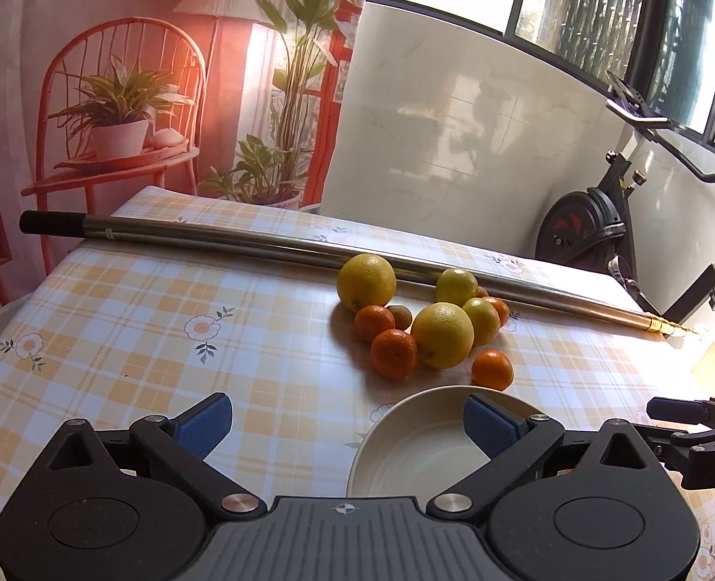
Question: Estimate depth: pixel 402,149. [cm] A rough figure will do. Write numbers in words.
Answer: one hundred thirty-eight centimetres

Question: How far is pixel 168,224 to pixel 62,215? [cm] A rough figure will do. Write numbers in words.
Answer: seventeen centimetres

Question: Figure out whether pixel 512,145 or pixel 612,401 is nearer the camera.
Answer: pixel 612,401

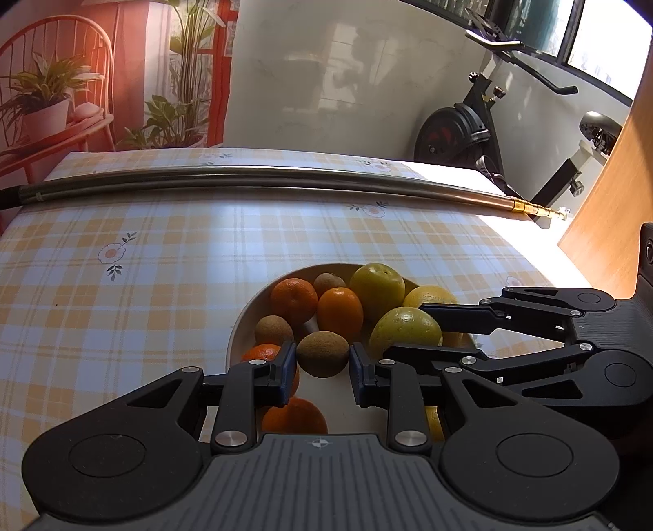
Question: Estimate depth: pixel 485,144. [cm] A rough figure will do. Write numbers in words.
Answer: one hundred three centimetres

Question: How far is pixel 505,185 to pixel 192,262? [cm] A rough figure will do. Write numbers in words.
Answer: one hundred centimetres

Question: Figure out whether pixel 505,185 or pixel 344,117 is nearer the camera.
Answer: pixel 505,185

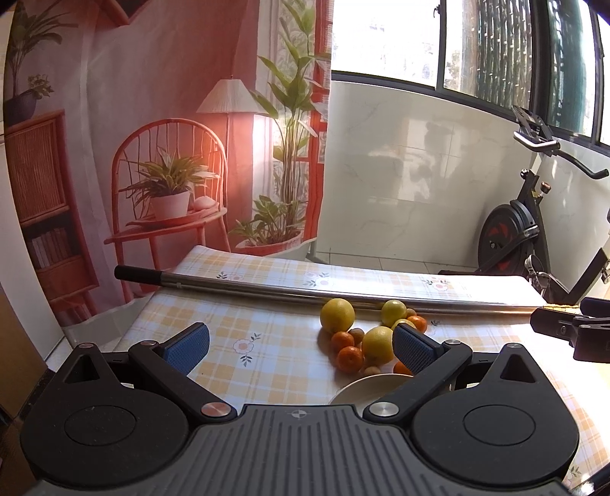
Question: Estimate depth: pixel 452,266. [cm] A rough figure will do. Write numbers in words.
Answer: one hundred sixty-four centimetres

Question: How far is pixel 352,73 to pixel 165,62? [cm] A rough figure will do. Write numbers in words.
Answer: one hundred five centimetres

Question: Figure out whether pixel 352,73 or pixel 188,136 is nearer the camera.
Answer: pixel 188,136

